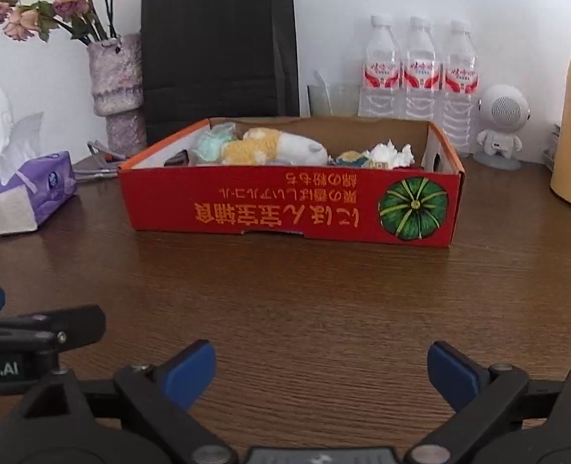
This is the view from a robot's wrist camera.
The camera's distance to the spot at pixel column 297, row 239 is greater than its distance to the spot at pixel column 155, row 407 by 10.6 in.
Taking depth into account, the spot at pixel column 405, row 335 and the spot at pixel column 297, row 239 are 5.7 in apart.
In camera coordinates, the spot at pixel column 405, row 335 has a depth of 8.7 in.
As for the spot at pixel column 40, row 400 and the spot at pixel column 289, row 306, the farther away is the spot at pixel column 289, row 306.
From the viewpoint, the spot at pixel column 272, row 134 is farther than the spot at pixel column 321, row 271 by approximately 7.4 in.
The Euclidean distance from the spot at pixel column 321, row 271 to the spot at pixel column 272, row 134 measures 9.9 in.
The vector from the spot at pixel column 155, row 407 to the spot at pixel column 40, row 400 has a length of 1.2 in.
